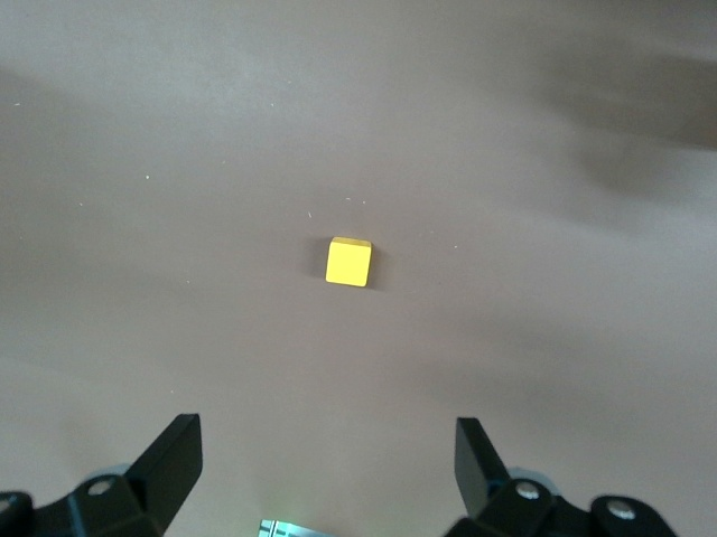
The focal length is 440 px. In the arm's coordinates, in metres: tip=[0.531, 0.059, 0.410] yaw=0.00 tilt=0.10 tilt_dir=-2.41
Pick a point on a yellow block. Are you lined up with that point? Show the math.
Yellow block: at (350, 254)
Where the gripper would land: (372, 259)
Offset right in the picture ≈ -0.025 m
Offset up in the picture ≈ 0.013 m
Picture right, in the arm's axes = (cos(yaw), sin(yaw)) = (cos(0.00), sin(0.00)) = (1.000, 0.000)
Picture up, in the arm's axes = (-sin(yaw), cos(yaw)) = (0.000, 1.000)
Move = offset right × picture right + offset up × picture up = -0.025 × (1.000, 0.000) + 0.013 × (0.000, 1.000) = (-0.025, 0.013) m
New position = tip + move = (0.531, 0.059) + (-0.025, 0.013) = (0.506, 0.072) m
Length of the move = √((-0.025)² + 0.013²) = 0.028 m
Lined up (within 0.02 m)? 0.028 ≥ 0.02, so no
